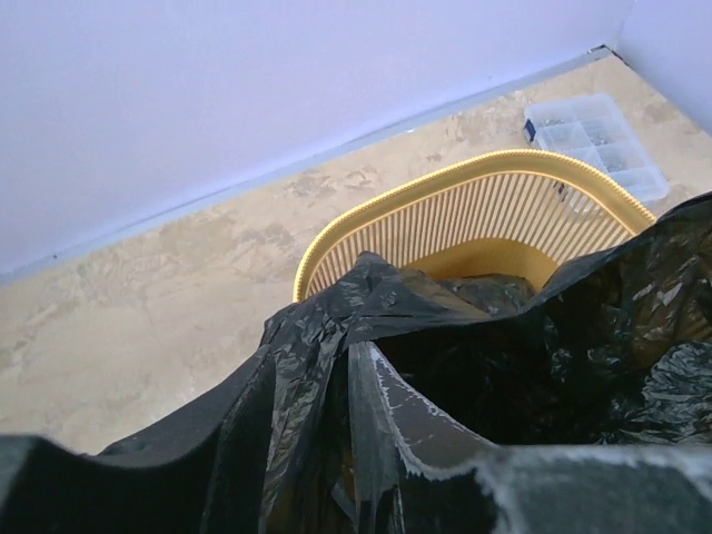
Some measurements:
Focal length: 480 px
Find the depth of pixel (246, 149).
72.3 cm
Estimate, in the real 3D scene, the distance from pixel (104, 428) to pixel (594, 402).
53.6 cm
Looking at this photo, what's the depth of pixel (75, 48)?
51.3 cm
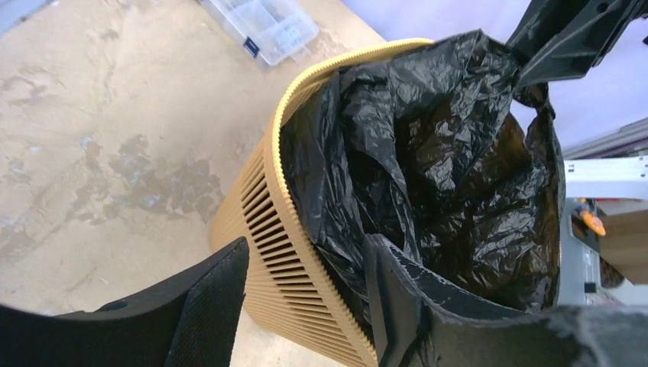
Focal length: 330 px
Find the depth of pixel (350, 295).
18.3 cm
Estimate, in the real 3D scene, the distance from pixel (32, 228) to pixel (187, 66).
28.5 cm
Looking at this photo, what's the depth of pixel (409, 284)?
9.3 cm
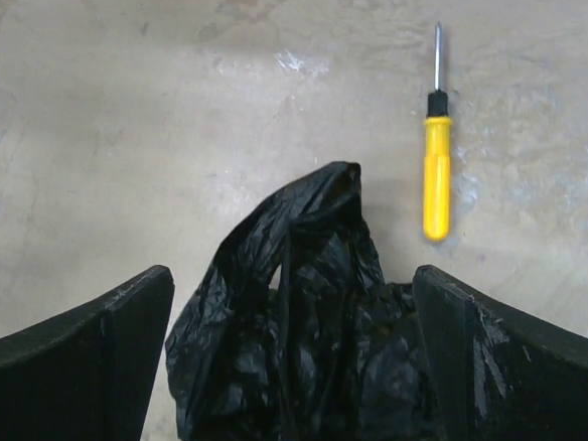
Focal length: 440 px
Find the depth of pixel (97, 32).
39.6 cm
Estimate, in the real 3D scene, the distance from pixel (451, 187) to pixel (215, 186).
18.1 cm
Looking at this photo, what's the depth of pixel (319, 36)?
33.4 cm
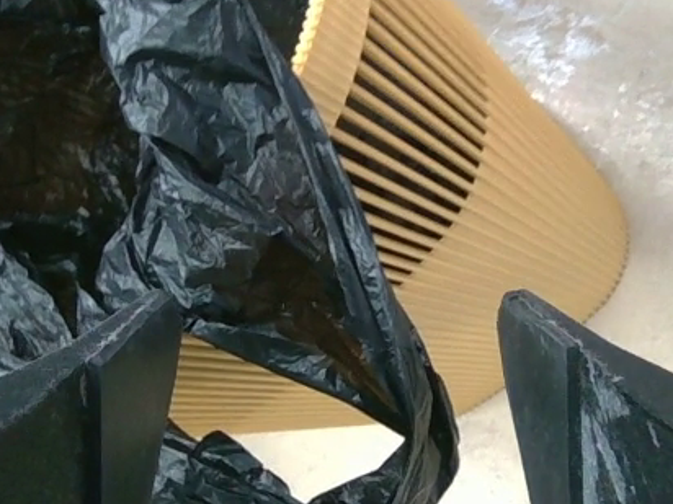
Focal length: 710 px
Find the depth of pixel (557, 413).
11.0 cm
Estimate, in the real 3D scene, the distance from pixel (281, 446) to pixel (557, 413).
44.6 cm
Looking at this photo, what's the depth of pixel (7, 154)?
34.3 cm
